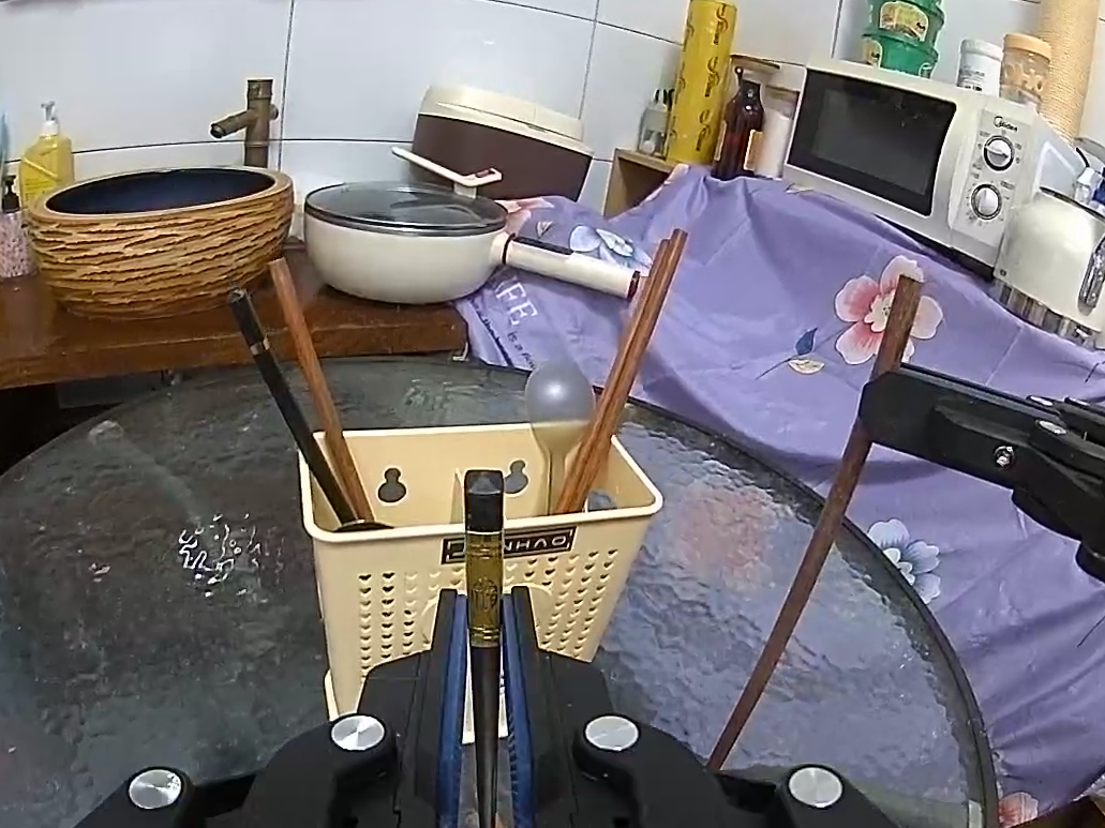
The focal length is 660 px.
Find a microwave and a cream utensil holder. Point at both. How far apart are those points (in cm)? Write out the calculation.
Microwave: pixel (938, 159), depth ~ 72.8 cm
Cream utensil holder: pixel (378, 578), depth ~ 24.1 cm
Offset in the image plane ~ 83.4 cm
Depth offset = 72.8 - 24.1 = 48.7 cm
Distance = sqrt(offset in the image plane**2 + depth offset**2) = sqrt(83.4**2 + 48.7**2) = 96.6 cm
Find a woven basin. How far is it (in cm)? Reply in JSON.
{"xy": [146, 240], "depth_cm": 65.9}
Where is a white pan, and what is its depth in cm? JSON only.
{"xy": [414, 245], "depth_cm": 78.2}
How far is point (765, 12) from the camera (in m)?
1.050
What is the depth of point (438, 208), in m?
0.844
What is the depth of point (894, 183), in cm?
81.4
